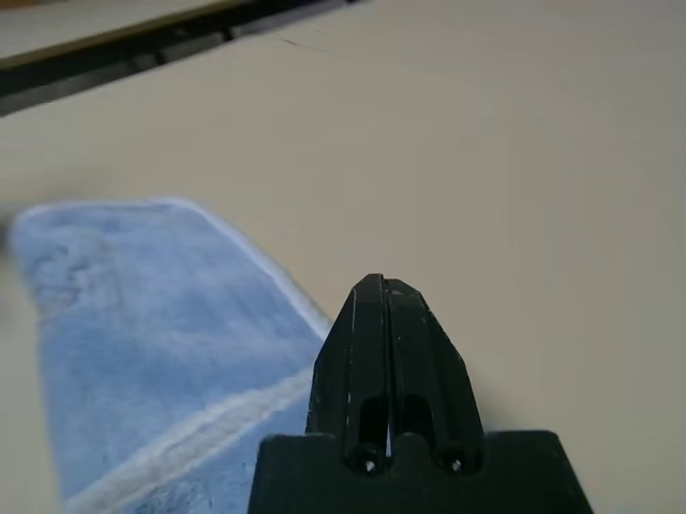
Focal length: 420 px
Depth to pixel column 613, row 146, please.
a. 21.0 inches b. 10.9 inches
b
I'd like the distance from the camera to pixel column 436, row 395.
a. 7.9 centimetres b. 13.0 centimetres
a
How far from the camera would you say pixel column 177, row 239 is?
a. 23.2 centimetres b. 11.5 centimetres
a
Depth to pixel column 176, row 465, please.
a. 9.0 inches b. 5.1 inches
b
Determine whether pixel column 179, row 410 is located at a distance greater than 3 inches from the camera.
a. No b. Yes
b
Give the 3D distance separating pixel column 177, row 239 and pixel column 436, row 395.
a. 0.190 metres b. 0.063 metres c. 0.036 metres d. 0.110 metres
a
